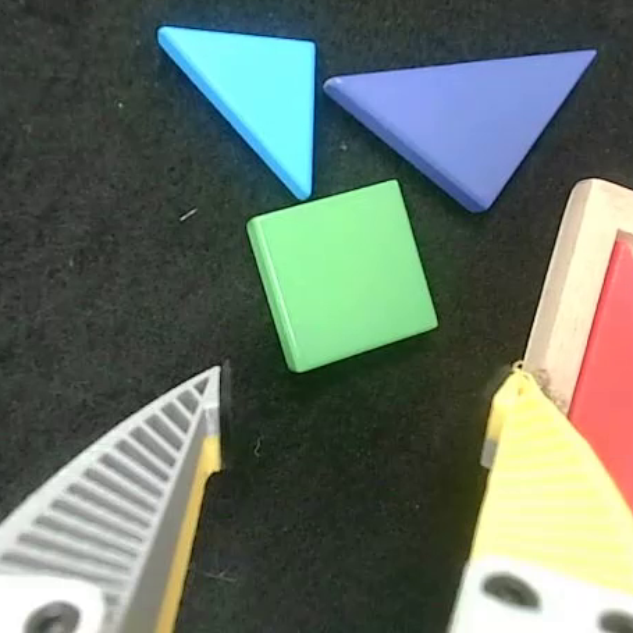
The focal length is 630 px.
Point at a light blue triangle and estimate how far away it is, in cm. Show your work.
Location: (255, 98)
Edges: (226, 119), (312, 42)
Span in the image = sqrt((312 - 226)^2 + (119 - 42)^2) = 115 px
Real span ≈ 2.5 cm
Depth = focal length * real span / span in the image = 630 * 2.5 / 115 = 13.7 cm
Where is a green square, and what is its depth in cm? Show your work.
Location: (344, 276)
Edges: (320, 199), (364, 352)
Span in the image = sqrt((364 - 320)^2 + (352 - 199)^2) = 159 px
Real span ≈ 3.5 cm
Depth = focal length * real span / span in the image = 630 * 3.5 / 159 = 13.9 cm
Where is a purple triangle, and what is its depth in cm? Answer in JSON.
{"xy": [463, 111], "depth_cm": 14.4}
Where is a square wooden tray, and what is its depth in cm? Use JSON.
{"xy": [566, 278], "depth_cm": 15.1}
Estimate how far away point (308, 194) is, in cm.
13.9
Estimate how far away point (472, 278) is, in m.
0.15
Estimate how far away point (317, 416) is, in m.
0.15
